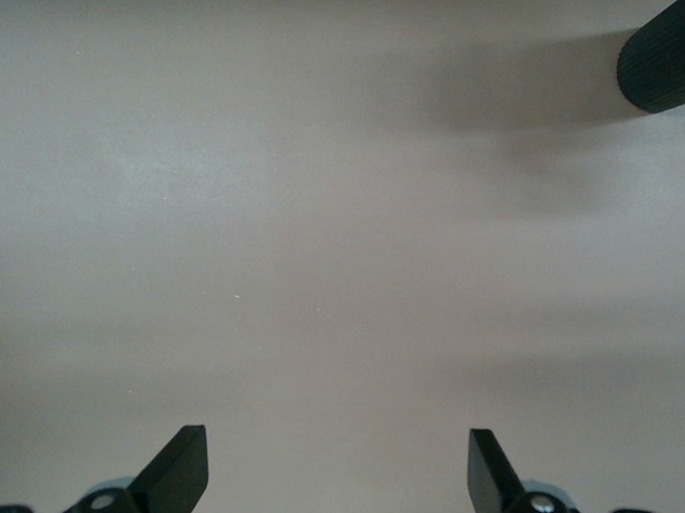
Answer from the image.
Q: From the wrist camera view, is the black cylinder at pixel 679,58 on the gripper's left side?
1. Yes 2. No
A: 2. No
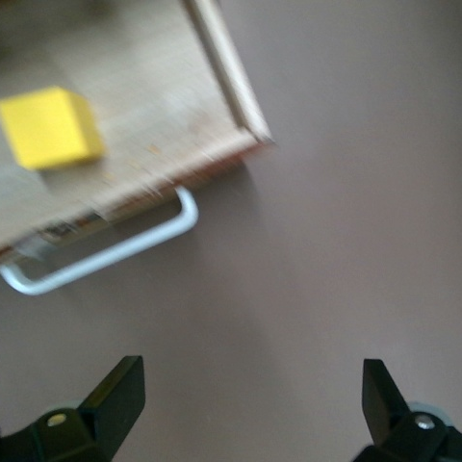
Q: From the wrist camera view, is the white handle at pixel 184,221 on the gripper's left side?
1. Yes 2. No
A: 1. Yes
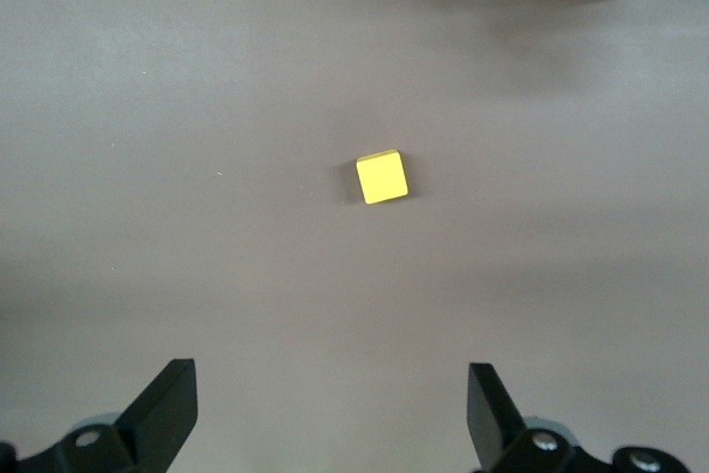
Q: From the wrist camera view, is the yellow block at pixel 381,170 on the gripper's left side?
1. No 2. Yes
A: 1. No
